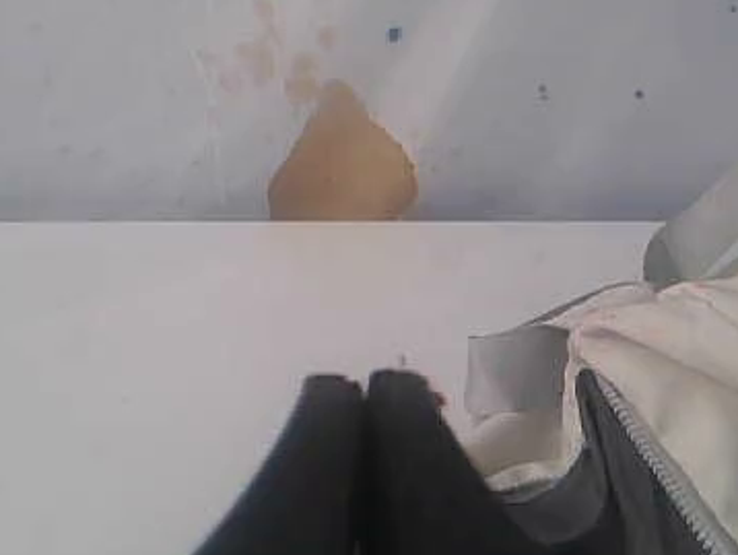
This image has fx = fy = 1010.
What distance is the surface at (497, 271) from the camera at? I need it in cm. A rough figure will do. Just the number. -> 69
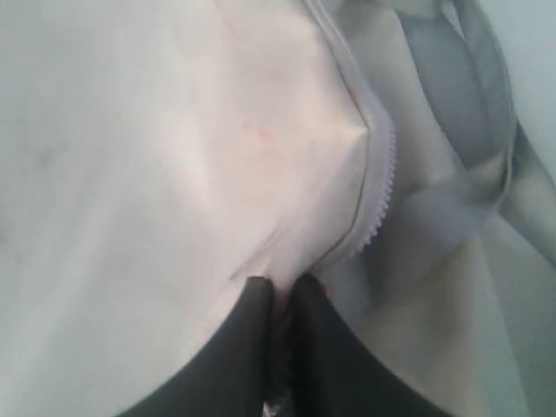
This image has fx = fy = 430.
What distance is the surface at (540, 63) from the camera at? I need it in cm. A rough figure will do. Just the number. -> 25
